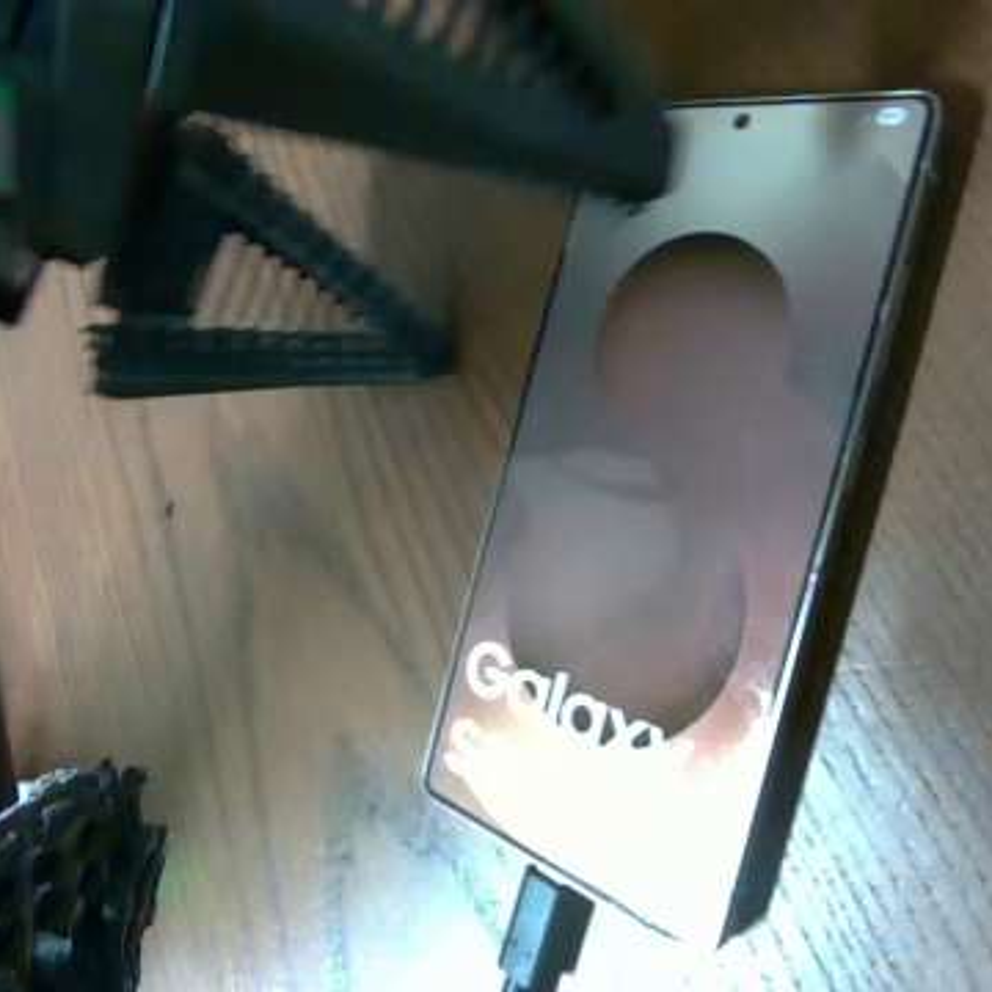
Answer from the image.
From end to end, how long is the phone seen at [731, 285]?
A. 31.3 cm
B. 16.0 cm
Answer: B. 16.0 cm
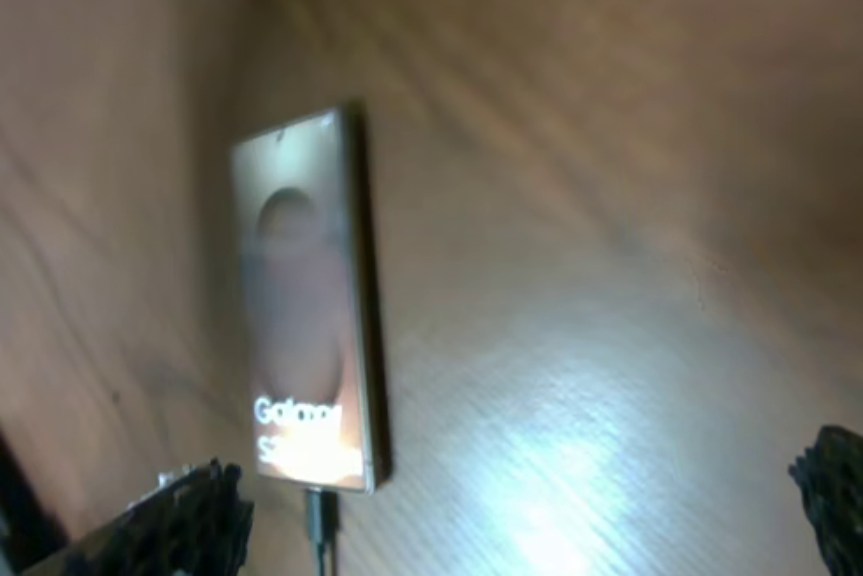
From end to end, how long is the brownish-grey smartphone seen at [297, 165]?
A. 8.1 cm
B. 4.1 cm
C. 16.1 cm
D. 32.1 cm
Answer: C. 16.1 cm
